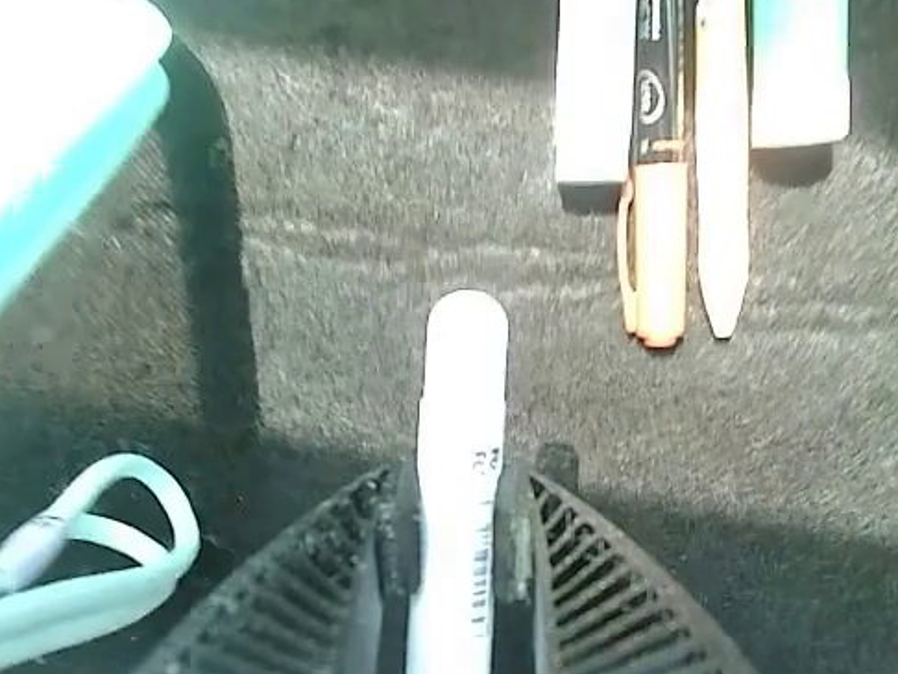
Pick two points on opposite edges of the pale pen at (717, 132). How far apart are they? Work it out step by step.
Actual size ≈ 1.3 cm
Endpoints: (696, 133), (750, 131)
Size in pixels = sqrt((750 - 696)^2 + (133 - 131)^2) = 54 px
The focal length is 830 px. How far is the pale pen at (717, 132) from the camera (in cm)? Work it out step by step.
Depth = focal length * actual size / size in pixels = 830 * 1.3 / 54 = 20.0 cm
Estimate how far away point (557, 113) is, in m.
0.202
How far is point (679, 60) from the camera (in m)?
0.201
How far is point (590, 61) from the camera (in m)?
0.198
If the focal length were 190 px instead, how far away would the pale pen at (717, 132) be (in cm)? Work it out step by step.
Depth = focal length * actual size / size in pixels = 190 * 1.3 / 54 = 4.6 cm
